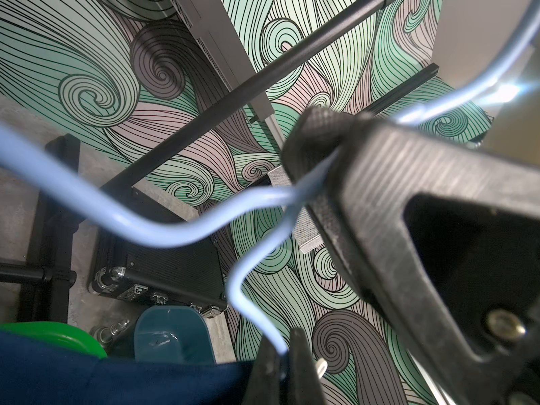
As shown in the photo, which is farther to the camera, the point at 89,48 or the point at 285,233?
the point at 89,48

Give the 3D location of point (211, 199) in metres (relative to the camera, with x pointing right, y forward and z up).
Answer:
(-0.209, 0.827, 0.009)

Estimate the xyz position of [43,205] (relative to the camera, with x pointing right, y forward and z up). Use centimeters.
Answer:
(-34.4, 36.2, -0.4)

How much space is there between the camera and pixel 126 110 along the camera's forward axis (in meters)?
0.531

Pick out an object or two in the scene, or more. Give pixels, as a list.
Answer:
- pale blue hanger (171, 232)

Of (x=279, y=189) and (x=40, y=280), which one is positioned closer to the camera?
(x=279, y=189)

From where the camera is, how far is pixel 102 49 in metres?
0.441

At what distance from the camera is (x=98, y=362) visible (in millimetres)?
108

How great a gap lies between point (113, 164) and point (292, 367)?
2.105ft

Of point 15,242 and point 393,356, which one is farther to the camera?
point 393,356

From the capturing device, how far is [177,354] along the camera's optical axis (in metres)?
0.433

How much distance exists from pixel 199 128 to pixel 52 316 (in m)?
0.274

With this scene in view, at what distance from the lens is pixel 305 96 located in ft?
2.179

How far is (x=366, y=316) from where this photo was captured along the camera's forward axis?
1.875 ft

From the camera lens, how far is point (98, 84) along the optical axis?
0.478 metres

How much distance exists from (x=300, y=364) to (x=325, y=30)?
1.050ft

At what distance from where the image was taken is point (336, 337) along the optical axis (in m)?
0.582

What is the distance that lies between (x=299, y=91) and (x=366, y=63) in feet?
0.703
